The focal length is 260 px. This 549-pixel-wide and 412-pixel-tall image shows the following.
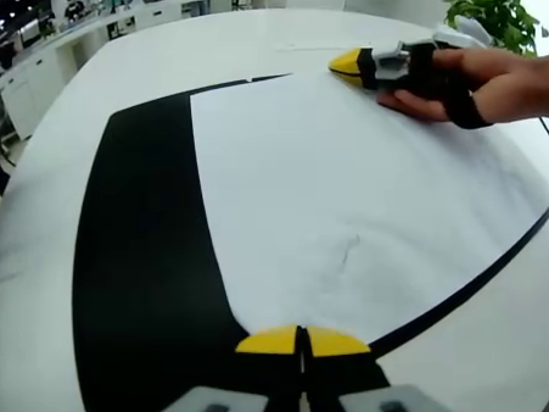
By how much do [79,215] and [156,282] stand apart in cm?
10.5

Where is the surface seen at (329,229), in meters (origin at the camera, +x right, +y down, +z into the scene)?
(0.034, 0.015, 0.156)

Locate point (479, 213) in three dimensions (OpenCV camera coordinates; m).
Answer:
(0.162, 0.006, 0.157)

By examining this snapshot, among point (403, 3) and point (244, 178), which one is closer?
point (244, 178)

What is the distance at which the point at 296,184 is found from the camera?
0.18m

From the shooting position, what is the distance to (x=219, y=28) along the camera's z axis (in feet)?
1.79

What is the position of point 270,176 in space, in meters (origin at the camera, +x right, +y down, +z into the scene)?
(-0.003, -0.022, 0.187)

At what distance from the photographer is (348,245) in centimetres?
14.8

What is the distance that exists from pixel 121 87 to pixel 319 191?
0.37m

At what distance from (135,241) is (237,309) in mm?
85

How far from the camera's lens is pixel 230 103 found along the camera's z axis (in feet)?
0.86

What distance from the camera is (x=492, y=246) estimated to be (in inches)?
5.42

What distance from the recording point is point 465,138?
22.3 centimetres

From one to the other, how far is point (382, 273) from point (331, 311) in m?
0.04

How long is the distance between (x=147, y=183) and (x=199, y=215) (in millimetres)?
60

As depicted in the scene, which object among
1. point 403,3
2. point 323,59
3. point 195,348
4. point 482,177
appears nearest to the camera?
point 195,348

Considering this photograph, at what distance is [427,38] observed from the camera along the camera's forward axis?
70.5 cm

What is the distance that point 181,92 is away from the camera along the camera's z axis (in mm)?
289

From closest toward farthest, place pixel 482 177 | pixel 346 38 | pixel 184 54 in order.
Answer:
pixel 482 177
pixel 184 54
pixel 346 38

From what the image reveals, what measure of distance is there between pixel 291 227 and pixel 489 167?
8.64 inches

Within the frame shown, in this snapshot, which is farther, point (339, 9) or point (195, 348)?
point (339, 9)

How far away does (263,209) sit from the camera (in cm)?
16.9

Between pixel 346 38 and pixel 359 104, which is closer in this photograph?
pixel 359 104
